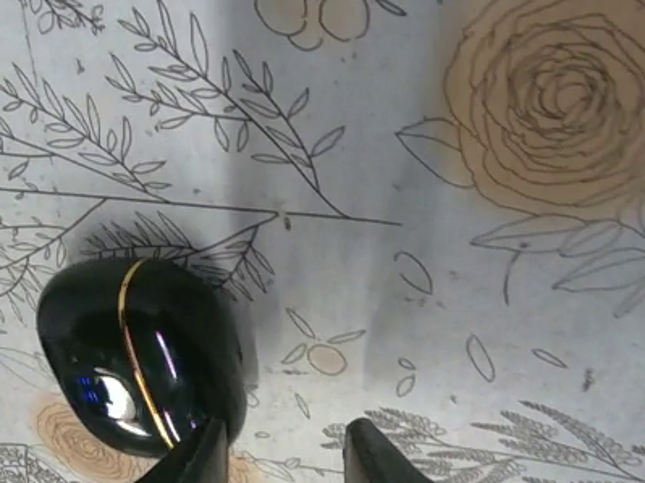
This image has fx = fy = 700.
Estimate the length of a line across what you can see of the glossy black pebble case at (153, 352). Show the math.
Actual size ≈ 4.3 cm
Opposite edges: (54, 373), (238, 335)
Apparent size = √((238 - 54)² + (373 - 335)²) = 188 px
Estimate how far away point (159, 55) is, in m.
0.12
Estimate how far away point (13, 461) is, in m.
0.25
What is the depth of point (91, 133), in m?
0.14
